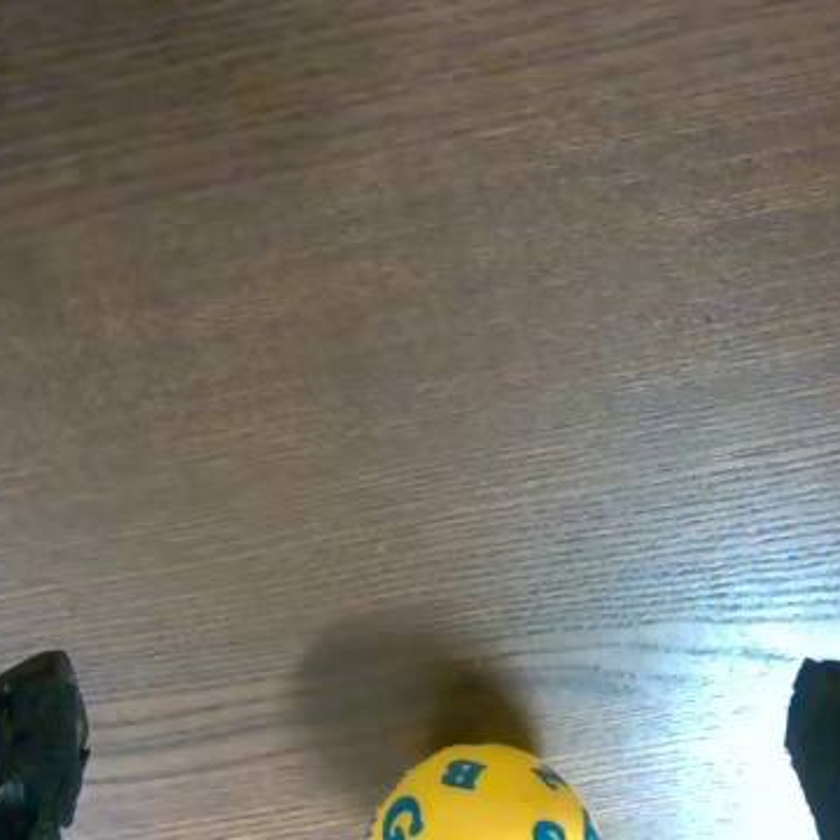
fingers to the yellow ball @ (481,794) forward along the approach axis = 0.064 meters
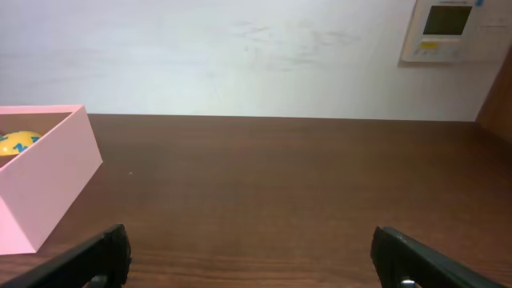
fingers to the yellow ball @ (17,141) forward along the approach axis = 0.256 meters
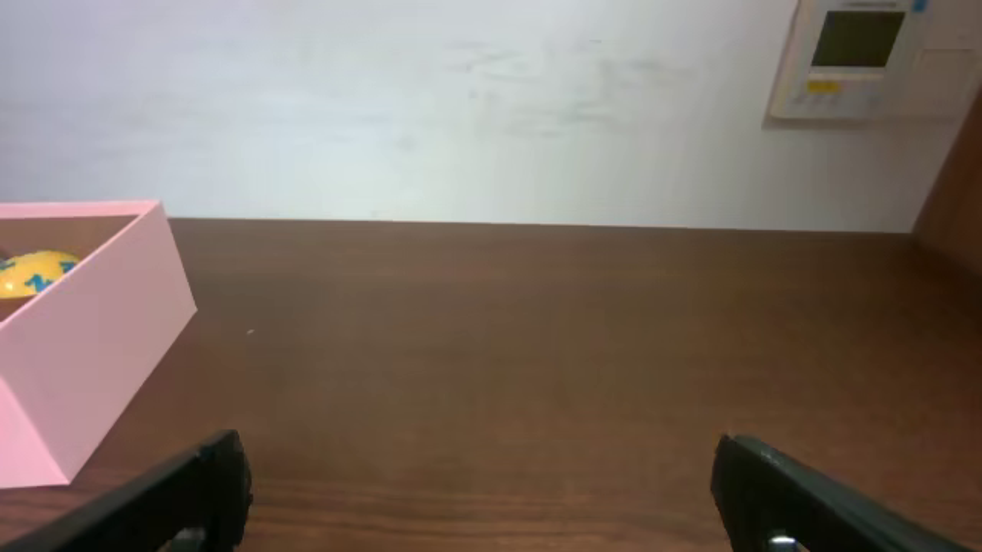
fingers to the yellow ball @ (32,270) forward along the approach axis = 0.256 meters
